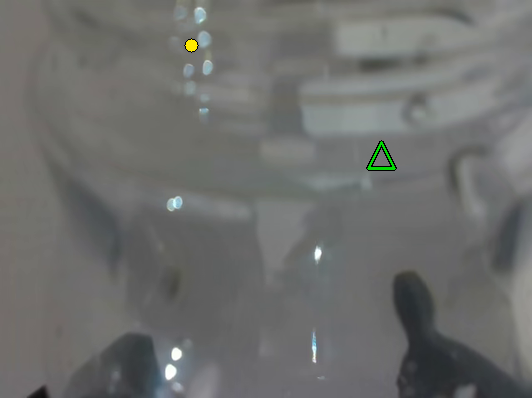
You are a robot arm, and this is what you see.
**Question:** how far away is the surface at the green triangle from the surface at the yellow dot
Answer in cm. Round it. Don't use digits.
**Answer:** Ten centimetres.

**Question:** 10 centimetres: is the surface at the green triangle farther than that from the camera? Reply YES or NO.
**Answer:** YES.

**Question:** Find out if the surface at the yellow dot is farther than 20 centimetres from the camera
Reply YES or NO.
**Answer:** YES.

